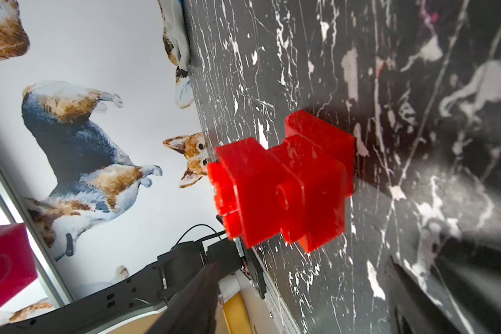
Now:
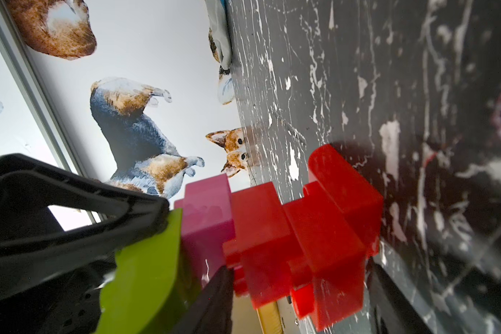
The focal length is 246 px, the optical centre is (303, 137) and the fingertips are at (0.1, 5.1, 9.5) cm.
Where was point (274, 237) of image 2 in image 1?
[264, 169]
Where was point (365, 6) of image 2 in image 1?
out of view
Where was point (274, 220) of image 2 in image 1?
[261, 159]
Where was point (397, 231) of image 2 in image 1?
[361, 149]
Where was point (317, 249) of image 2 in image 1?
[303, 169]
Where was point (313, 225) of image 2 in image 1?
[296, 154]
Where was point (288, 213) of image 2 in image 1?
[272, 154]
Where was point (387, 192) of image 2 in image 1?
[350, 117]
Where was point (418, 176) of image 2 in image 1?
[373, 88]
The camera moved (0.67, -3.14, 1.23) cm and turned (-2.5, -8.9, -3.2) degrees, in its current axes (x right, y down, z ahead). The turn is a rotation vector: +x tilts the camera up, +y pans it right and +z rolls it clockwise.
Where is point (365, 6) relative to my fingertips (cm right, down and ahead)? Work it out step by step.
In image 1: out of view, so can't triangulate
Depth ≈ 8.3 cm
Right of the camera ≈ 2.1 cm
Down from the camera ≈ -4.1 cm
Offset = (right, down, depth) - fingertips = (2.1, -4.1, 8.3) - (0.1, 5.1, 9.5) = (2.0, -9.2, -1.2) cm
Between the fingers? no
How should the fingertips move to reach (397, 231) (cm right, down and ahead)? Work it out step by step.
In image 1: (361, 149)
Lens distortion: small
Corrected for the turn = (361, 149) rotated by (2.5, 8.9, 3.2) degrees = (403, 143)
Disparity in y = 143 - 231 = -88 px
Pixels from centre = 143 - 137 = 6 px
Depth = (focal length * move down - pixels from centre * move ahead) / disparity = (246 * (-3.14) - 6 * 1.23) / (-88) = (-772.44 - 7.38) / (-88) = -779.82 / (-88) = 8.9 cm
Right of the camera ≈ 3.4 cm
Down from the camera ≈ 3.2 cm
Offset = (right, down, depth) - fingertips = (3.4, 3.2, 8.9) - (0.1, 5.1, 9.5) = (3.3, -1.9, -0.6) cm
Between the fingers? no
